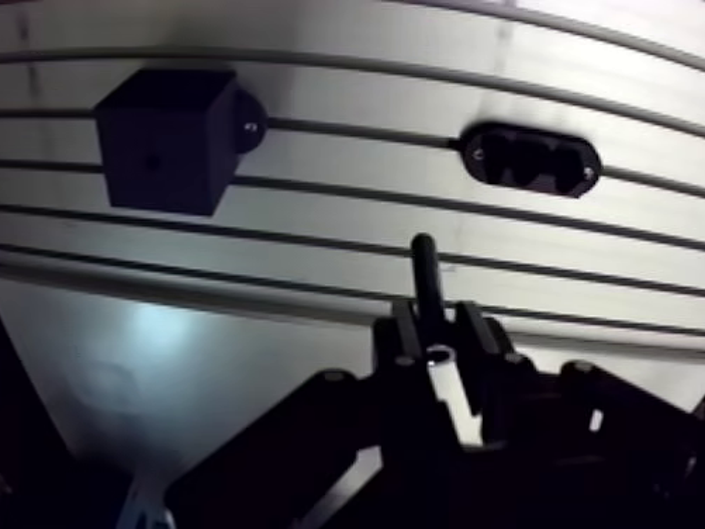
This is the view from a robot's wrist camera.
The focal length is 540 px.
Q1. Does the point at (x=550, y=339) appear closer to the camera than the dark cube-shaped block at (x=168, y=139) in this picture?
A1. No

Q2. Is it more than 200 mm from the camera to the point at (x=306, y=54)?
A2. Yes

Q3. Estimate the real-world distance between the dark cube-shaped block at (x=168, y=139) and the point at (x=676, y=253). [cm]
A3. 40.7 cm

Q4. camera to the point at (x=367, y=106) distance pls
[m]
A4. 0.355 m

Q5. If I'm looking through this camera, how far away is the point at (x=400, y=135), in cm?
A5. 37.4 cm

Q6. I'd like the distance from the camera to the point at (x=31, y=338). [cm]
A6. 53.0 cm

